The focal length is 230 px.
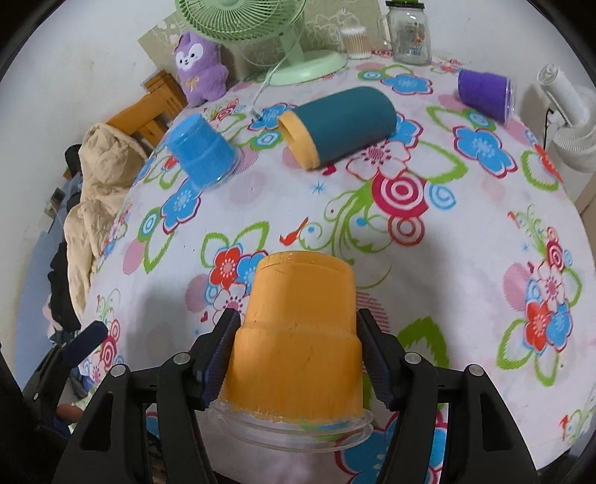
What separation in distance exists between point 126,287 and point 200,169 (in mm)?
185

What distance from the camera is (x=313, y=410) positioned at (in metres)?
0.07

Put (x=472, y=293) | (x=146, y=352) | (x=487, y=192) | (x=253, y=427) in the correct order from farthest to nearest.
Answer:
(x=146, y=352), (x=487, y=192), (x=472, y=293), (x=253, y=427)

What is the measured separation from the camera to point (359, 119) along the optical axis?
17.7cm

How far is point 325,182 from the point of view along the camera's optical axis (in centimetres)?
20.7

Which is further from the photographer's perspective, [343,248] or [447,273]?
[343,248]

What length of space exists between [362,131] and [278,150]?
0.351ft

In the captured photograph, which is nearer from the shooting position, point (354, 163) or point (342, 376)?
point (342, 376)

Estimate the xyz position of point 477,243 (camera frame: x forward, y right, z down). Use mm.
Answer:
(137, 141, -9)

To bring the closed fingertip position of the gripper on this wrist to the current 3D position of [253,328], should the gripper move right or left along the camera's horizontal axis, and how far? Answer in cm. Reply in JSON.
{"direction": "left", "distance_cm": 1.8}

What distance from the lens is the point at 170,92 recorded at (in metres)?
0.45

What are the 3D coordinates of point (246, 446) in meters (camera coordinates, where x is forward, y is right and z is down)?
(0.127, -0.038, 0.147)

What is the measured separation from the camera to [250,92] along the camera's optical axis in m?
0.38

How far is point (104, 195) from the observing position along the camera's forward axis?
21.66 inches

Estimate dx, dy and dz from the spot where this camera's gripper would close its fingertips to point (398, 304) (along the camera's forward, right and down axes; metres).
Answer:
(0.013, 0.069, -0.003)

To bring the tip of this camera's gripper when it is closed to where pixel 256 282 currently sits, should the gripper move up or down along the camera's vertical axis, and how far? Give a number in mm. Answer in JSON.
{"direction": "up", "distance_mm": 24}

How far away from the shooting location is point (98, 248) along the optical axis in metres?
0.38

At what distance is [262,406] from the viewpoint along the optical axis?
0.07 m

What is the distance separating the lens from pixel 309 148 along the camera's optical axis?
182 mm

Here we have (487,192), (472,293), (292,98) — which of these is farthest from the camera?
(292,98)

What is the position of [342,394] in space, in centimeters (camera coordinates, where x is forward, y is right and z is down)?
(7.6, 1.8, 5.4)

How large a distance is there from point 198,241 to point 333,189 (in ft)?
0.48

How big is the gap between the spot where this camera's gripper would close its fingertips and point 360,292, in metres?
0.05

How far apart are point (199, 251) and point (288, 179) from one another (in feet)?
0.38

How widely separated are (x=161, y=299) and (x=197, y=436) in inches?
8.10

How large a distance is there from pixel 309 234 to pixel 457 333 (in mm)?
137
